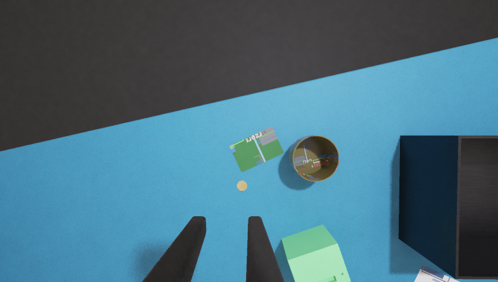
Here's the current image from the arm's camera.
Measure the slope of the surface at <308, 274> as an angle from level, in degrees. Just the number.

0

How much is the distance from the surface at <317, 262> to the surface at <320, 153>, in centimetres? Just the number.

17.7

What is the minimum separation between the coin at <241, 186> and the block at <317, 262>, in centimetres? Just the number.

11.2

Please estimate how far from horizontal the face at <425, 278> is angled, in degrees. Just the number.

0

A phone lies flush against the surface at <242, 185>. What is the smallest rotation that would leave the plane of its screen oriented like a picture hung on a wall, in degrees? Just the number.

90

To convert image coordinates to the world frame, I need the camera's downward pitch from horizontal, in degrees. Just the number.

88

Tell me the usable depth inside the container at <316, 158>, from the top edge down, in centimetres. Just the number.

5.6

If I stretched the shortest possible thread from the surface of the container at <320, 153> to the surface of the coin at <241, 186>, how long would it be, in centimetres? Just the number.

8.7

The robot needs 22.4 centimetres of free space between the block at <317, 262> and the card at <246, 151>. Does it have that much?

no

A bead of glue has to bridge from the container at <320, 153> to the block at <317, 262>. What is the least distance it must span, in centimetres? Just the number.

9.5

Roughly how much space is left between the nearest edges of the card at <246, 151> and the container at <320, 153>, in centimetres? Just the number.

0.9

